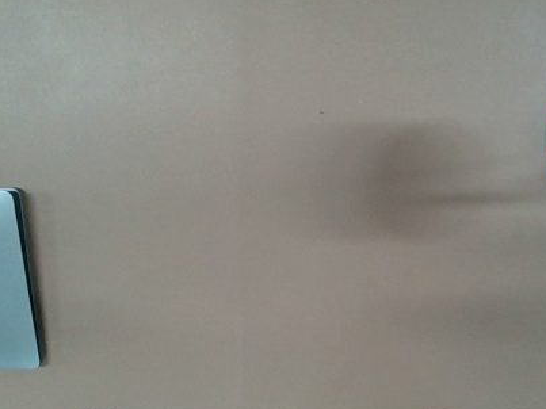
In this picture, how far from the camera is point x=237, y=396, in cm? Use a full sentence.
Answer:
Looking through the camera, point x=237, y=396 is about 61.0 cm away.
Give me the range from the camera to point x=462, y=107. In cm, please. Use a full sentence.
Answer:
Along the camera's viewing axis, point x=462, y=107 is 54.0 cm out.
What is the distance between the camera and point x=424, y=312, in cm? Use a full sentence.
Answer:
The depth of point x=424, y=312 is 57.7 cm.
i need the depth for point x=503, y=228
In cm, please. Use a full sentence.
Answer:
Point x=503, y=228 lies at roughly 55.6 cm from the camera.
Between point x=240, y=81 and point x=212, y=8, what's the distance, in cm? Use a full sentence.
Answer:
Measured in 3D, the distance from point x=240, y=81 to point x=212, y=8 is 7.7 cm.
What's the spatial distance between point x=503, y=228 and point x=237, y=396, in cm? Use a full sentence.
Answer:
Measured in 3D, the distance from point x=503, y=228 to point x=237, y=396 is 35.9 cm.
